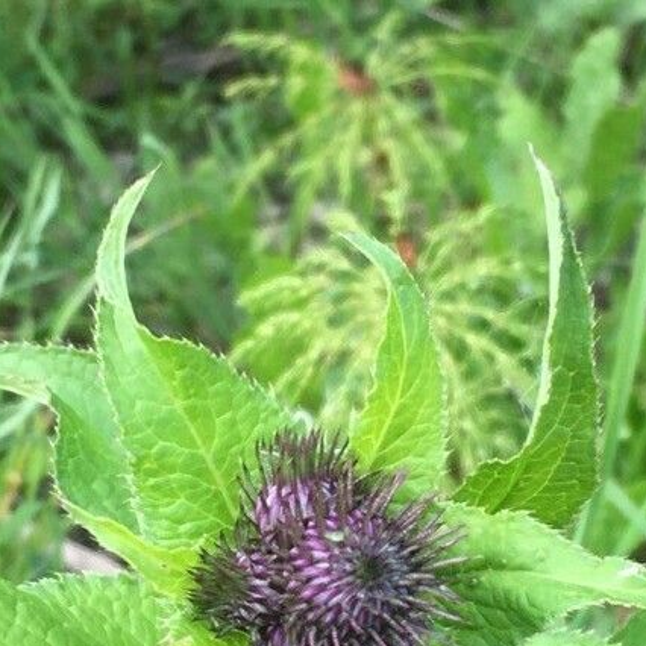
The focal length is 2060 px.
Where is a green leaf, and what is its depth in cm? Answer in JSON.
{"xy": [557, 402], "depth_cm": 32.1}
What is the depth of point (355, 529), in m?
0.310
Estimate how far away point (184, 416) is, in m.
0.332
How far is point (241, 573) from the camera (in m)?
0.317
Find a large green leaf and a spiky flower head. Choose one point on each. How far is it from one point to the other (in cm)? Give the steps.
Large green leaf: at (173, 408), depth ≈ 33.1 cm
Spiky flower head: at (325, 587), depth ≈ 30.6 cm
Offset in the image plane ≈ 3.7 cm
Depth offset = 33.1 - 30.6 = 2.5 cm
Total distance = √(offset in the image plane² + depth offset²) = √(3.7² + 2.5²) = 4.5 cm
